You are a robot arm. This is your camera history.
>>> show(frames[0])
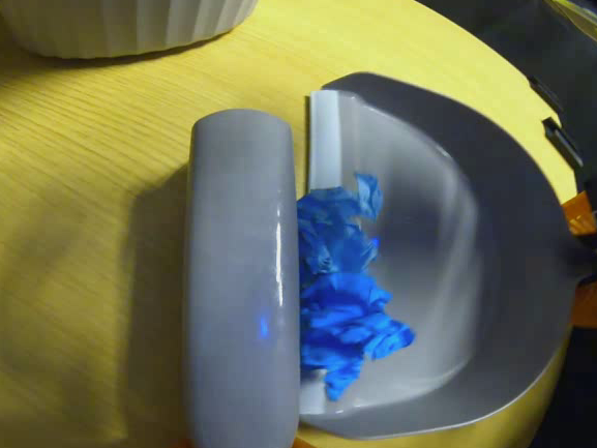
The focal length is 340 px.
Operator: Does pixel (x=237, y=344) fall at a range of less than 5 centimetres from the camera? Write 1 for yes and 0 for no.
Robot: 0
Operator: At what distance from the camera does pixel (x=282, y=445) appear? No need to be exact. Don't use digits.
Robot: nine centimetres
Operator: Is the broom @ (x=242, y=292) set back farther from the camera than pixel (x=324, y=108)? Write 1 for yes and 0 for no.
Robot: 0
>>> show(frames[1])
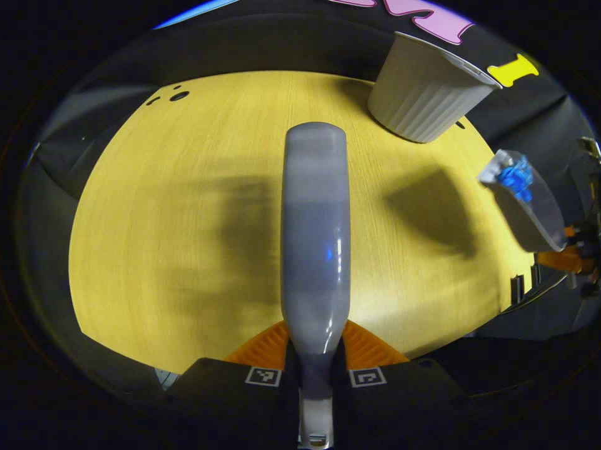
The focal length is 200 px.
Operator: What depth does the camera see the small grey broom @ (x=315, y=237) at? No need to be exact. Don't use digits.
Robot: eleven centimetres
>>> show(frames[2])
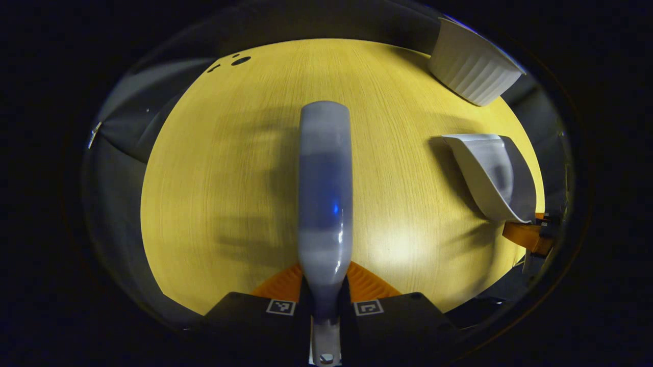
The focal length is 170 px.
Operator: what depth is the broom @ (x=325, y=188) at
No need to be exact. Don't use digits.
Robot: eleven centimetres
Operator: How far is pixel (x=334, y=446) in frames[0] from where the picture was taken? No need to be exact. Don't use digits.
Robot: seventeen centimetres
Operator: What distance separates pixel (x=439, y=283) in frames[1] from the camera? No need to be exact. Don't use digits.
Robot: twenty-two centimetres
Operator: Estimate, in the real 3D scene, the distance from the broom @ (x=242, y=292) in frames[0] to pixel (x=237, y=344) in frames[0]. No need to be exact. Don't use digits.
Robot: two centimetres
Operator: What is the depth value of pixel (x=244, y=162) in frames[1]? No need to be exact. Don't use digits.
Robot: twenty-five centimetres
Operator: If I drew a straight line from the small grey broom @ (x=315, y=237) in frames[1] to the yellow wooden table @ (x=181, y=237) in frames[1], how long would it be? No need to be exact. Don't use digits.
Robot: nineteen centimetres
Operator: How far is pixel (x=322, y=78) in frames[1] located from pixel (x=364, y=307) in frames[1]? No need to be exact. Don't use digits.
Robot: fifty-three centimetres
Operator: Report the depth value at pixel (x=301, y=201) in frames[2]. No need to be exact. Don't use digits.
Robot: eleven centimetres
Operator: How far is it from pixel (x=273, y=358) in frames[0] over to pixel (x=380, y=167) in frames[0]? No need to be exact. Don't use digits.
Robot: seventeen centimetres
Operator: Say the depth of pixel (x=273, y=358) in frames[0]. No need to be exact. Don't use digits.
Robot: ten centimetres
